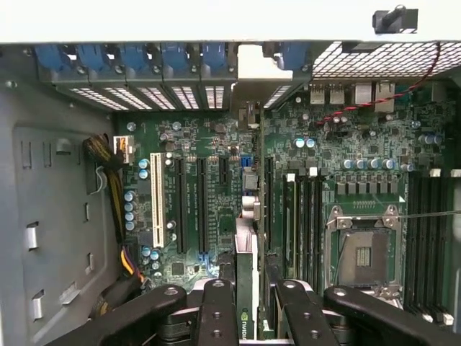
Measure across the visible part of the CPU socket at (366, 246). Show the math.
True size ≈ 7.8 cm
Edge pixels: (325, 246), (401, 246)
Apparent size = 401 - 325 = 76 px
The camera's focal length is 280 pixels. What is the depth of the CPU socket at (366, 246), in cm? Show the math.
Distance from the camera = focal length * true size / apparent size = 280 * 7.8 / 76 = 28.7 cm
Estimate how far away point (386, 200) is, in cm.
27.6
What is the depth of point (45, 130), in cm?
16.0
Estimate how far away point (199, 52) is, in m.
0.149
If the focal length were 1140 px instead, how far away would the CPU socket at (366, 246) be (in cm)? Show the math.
Distance from the camera = focal length * true size / apparent size = 1140 * 7.8 / 76 = 117.0 cm
